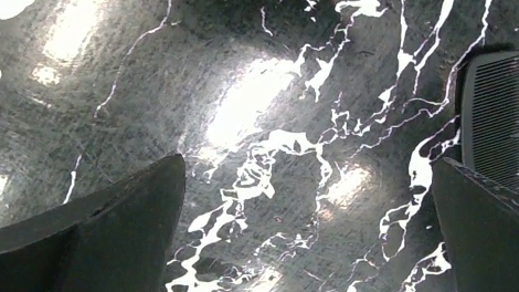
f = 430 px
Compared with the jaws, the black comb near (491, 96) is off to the right.
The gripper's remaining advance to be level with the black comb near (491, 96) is 7.4 centimetres.
